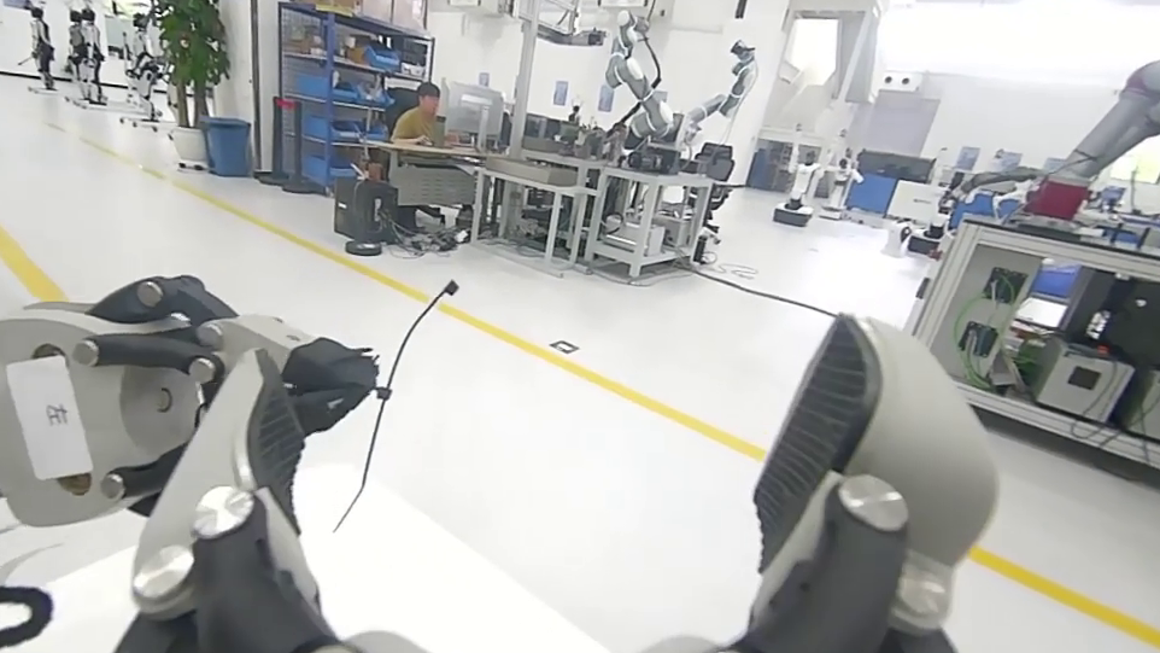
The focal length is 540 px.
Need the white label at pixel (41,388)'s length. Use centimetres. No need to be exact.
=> 4 centimetres
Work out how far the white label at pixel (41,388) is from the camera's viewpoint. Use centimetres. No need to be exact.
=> 17 centimetres
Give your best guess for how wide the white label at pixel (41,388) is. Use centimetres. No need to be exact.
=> 2 centimetres
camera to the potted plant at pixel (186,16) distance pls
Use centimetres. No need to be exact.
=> 469 centimetres
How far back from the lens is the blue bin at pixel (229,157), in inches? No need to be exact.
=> 196 inches
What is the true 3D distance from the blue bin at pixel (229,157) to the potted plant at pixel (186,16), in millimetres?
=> 1201 millimetres
